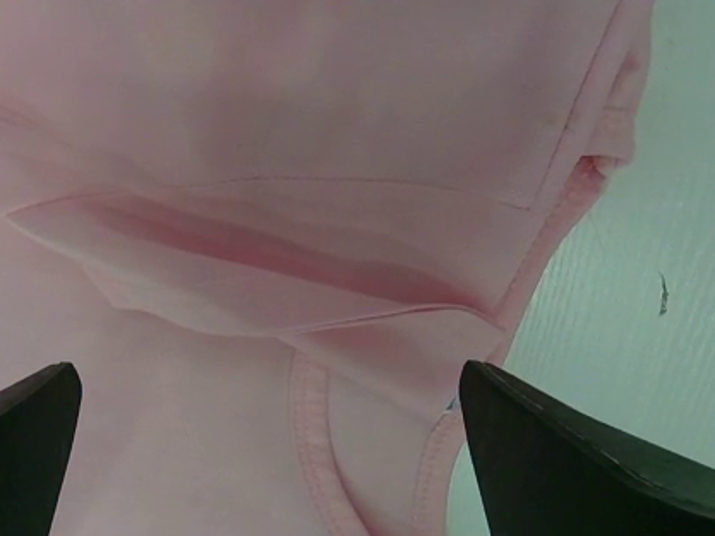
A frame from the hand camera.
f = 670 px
The lateral move that lines the hand up with the pink fabric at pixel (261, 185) is 0.3 centimetres left.
The fingertips would draw even with the pink fabric after a forward move of 9.8 centimetres.
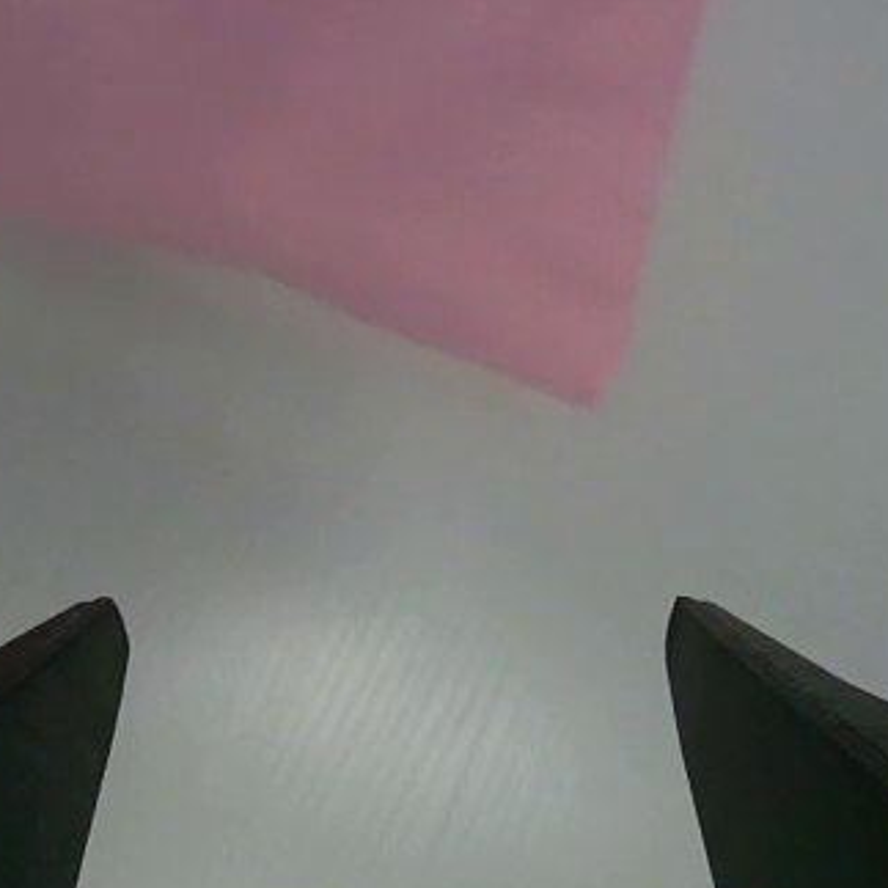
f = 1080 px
The lateral move that lines the hand up with the pink fabric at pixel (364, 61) is 0.9 centimetres left.
The fingertips would draw even with the pink fabric after a forward move of 17.9 centimetres.
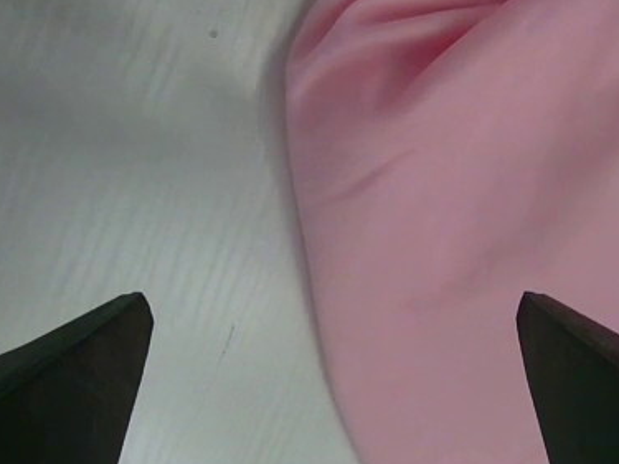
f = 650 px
The lateral move that lines the hand up with the pink fabric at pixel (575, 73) is 8.1 centimetres right.
The fingertips would draw even with the pink fabric after a forward move of 9.8 centimetres.
